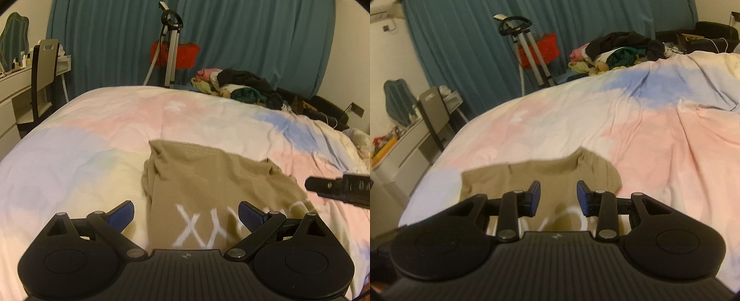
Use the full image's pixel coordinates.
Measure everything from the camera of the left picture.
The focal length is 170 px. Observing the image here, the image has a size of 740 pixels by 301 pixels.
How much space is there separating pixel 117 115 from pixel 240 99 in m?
1.006

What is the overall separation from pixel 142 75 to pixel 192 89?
0.513 metres

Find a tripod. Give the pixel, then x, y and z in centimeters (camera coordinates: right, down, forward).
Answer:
[171, 46], at (-9.2, -68.4, 87.6)

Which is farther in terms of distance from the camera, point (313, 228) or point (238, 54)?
point (238, 54)

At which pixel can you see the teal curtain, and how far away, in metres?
[254, 35], 1.200 metres

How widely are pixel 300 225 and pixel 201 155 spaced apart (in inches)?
7.33

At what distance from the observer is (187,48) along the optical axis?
3.355ft

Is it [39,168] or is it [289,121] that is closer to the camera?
[39,168]

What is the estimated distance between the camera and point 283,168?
1.149ft

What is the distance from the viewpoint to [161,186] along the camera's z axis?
0.203m

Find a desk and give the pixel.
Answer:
(14, 88)

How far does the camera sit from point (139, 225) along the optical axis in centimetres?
19.3

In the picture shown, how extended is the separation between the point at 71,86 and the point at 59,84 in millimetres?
164

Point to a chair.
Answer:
(42,76)

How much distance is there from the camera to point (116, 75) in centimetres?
136.0

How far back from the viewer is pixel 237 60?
1.370 m

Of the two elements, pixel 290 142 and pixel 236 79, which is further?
pixel 236 79

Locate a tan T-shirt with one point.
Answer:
(208,185)

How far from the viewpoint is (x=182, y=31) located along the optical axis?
1187 millimetres

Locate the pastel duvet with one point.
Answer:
[93,139]

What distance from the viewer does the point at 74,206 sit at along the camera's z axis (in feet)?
0.615

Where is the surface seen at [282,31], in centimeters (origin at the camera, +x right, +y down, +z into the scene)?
(92.2, -124.4, 112.0)

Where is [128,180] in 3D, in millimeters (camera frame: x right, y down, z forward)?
(-87, 31, 247)
